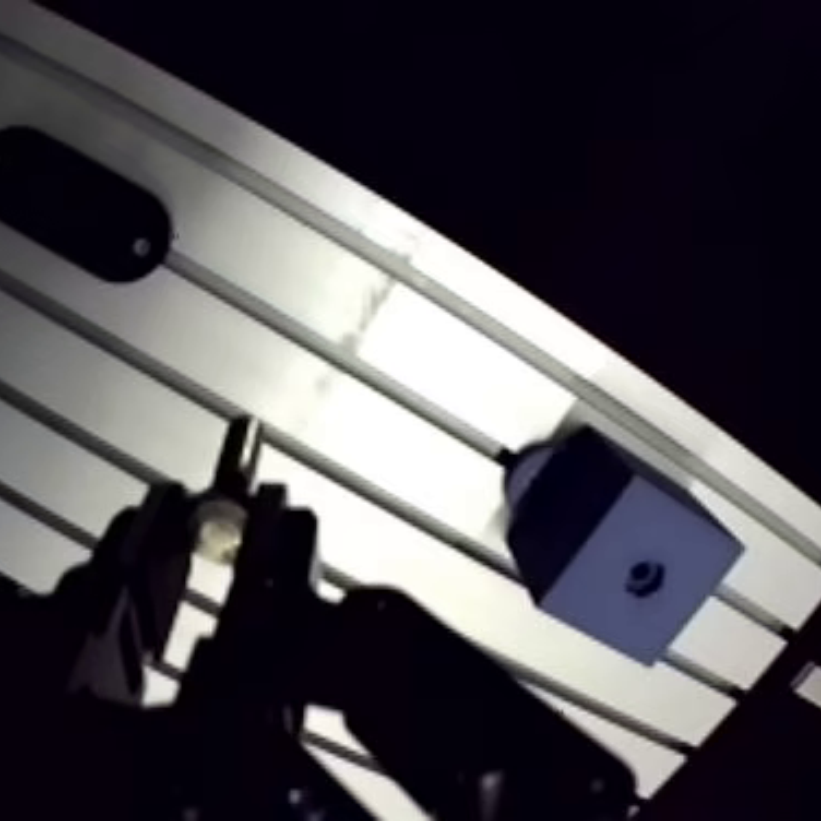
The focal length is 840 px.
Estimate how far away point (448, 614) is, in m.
0.442
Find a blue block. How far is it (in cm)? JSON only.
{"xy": [621, 546], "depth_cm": 35.5}
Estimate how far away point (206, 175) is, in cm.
36.1
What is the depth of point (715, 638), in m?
0.459
